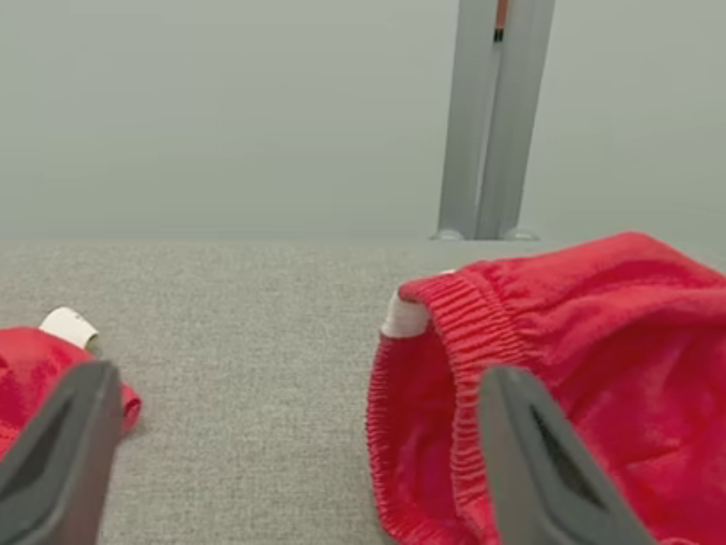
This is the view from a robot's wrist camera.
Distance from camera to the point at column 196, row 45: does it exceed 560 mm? Yes.
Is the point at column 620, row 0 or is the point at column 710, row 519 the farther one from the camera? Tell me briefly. The point at column 620, row 0 is more distant.
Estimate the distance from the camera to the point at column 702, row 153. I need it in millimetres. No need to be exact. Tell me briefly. 819 mm or so.
